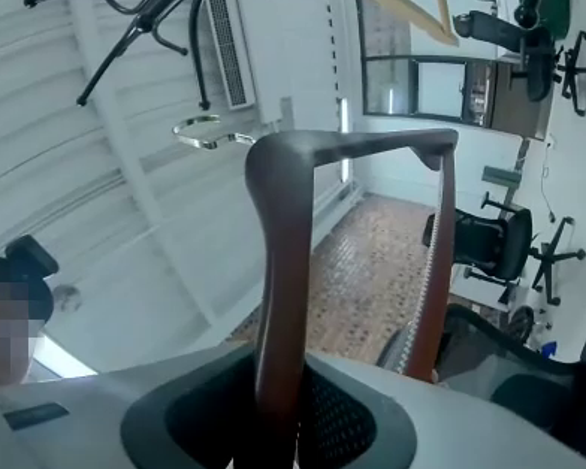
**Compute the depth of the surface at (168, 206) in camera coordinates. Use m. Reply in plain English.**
Its depth is about 2.11 meters.

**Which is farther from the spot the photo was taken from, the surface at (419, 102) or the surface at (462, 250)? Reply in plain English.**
The surface at (419, 102) sits farther back.

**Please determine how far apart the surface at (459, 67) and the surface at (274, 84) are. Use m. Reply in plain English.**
Somewhere around 3.41 meters.

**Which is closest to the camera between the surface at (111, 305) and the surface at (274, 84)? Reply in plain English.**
It looks like the surface at (111, 305) is nearer.

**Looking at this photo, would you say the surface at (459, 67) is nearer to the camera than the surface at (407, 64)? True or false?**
true

